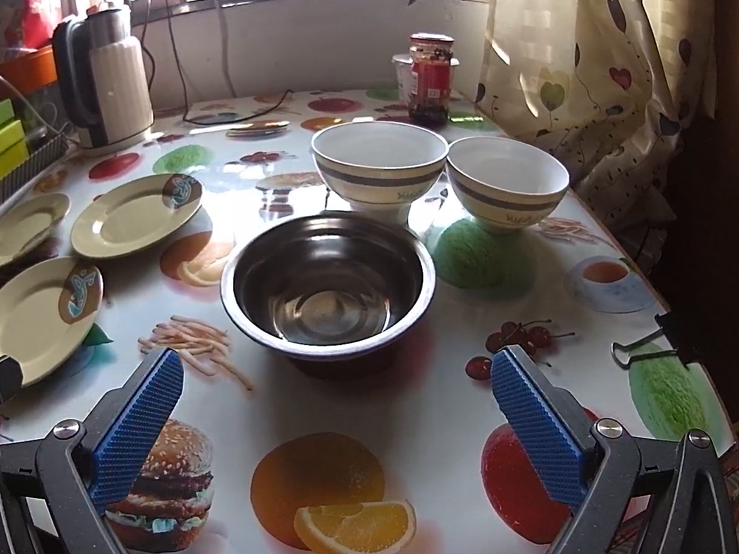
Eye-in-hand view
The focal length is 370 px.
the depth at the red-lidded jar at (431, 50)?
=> 46.6 cm
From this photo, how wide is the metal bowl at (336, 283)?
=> 12.5 cm
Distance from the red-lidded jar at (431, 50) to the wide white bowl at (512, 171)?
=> 25.3 cm
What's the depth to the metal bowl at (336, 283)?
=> 25.9 cm
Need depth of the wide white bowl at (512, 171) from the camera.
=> 31.7 cm
